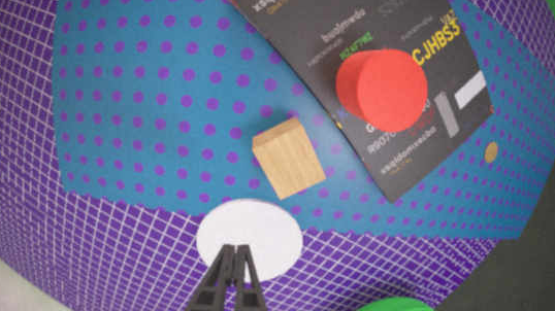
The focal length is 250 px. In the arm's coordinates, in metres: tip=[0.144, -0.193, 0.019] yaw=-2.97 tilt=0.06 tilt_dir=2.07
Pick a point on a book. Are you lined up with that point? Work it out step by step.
Book: at (366, 10)
Spot straight below the gripper: (243, 174)
Error right in the image: about 0.074 m
Error up in the image: about 0.114 m
Image right, in the arm's axes = (cos(yaw), sin(yaw)) = (cos(-2.97), sin(-2.97)) = (-0.985, -0.171)
Image up, in the arm's axes = (-sin(yaw), cos(yaw)) = (0.171, -0.985)
Move = error right * image right + error up * image up = 0.074 * (-0.985, -0.171) + 0.114 * (0.171, -0.985) = (-0.053, -0.125) m
Goal = tip + move = (0.144, -0.193) + (-0.053, -0.125) = (0.091, -0.318) m
Length of the move = sqrt((-0.053)^2 + (-0.125)^2) = 0.136 m
Lined up (within 0.02 m)? 0.136 >= 0.02, so no
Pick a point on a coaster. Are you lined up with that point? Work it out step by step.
Coaster: at (255, 229)
Spot straight below the gripper: (243, 174)
Error right in the image: about 0.008 m
Error up in the image: about -0.046 m
Image right, in the arm's axes = (cos(yaw), sin(yaw)) = (cos(-2.97), sin(-2.97)) = (-0.985, -0.171)
Image up, in the arm's axes = (-sin(yaw), cos(yaw)) = (0.171, -0.985)
Move = error right * image right + error up * image up = 0.008 * (-0.985, -0.171) + (-0.046) * (0.171, -0.985) = (-0.016, 0.044) m
Goal = tip + move = (0.144, -0.193) + (-0.016, 0.044) = (0.128, -0.149) m
Length of the move = sqrt((-0.016)^2 + 0.044^2) = 0.047 m
Lined up (within 0.02 m)? 0.047 >= 0.02, so no
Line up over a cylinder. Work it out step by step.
Cylinder: at (383, 89)
Spot straight below the gripper: (243, 174)
Error right in the image: about 0.069 m
Error up in the image: about 0.068 m
Image right, in the arm's axes = (cos(yaw), sin(yaw)) = (cos(-2.97), sin(-2.97)) = (-0.985, -0.171)
Image up, in the arm's axes = (-sin(yaw), cos(yaw)) = (0.171, -0.985)
Move = error right * image right + error up * image up = 0.069 * (-0.985, -0.171) + 0.068 * (0.171, -0.985) = (-0.056, -0.079) m
Goal = tip + move = (0.144, -0.193) + (-0.056, -0.079) = (0.088, -0.272) m
Length of the move = sqrt((-0.056)^2 + (-0.079)^2) = 0.097 m
Already lined up (within 0.02 m)? 0.097 >= 0.02, so no
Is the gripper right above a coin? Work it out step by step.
Coin: at (490, 151)
Spot straight below the gripper: (243, 174)
Error right in the image: about 0.233 m
Error up in the image: about 0.026 m
Image right, in the arm's axes = (cos(yaw), sin(yaw)) = (cos(-2.97), sin(-2.97)) = (-0.985, -0.171)
Image up, in the arm's axes = (-sin(yaw), cos(yaw)) = (0.171, -0.985)
Move = error right * image right + error up * image up = 0.233 * (-0.985, -0.171) + 0.026 * (0.171, -0.985) = (-0.225, -0.065) m
Goal = tip + move = (0.144, -0.193) + (-0.225, -0.065) = (-0.081, -0.258) m
Length of the move = sqrt((-0.225)^2 + (-0.065)^2) = 0.234 m
Lined up (within 0.02 m)? 0.234 >= 0.02, so no
